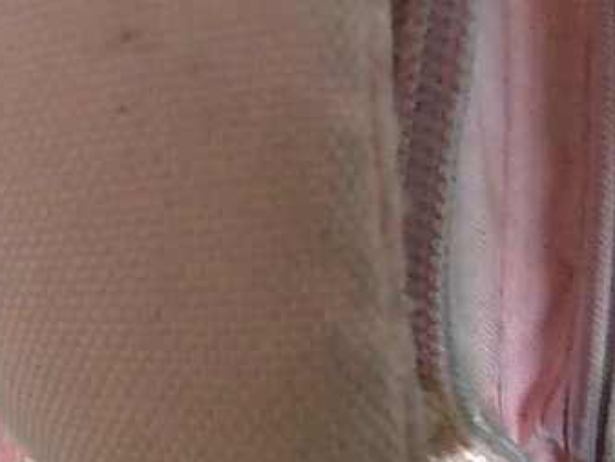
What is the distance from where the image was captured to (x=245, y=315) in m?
0.057

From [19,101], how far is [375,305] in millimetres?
35

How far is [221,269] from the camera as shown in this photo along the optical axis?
0.057m

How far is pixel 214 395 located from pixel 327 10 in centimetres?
3.2

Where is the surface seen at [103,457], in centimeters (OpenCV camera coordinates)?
(-1.7, 1.9, 5.9)

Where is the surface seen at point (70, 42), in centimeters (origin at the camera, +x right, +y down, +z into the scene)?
(-2.0, -1.6, 5.9)

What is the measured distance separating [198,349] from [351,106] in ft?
0.076

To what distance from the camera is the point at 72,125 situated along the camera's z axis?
0.059m

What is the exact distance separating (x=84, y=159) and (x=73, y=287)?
1.1 cm

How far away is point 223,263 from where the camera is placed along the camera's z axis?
57mm

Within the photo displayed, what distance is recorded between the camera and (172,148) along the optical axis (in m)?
0.058

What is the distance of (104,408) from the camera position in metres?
0.059

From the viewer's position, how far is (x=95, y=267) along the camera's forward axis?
5.8 cm

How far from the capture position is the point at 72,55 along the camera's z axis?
59mm

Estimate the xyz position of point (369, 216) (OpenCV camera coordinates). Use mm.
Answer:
(5, -1, 59)

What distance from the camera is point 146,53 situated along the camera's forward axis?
5.8cm

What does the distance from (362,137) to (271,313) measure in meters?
0.016

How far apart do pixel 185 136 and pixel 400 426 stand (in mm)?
29
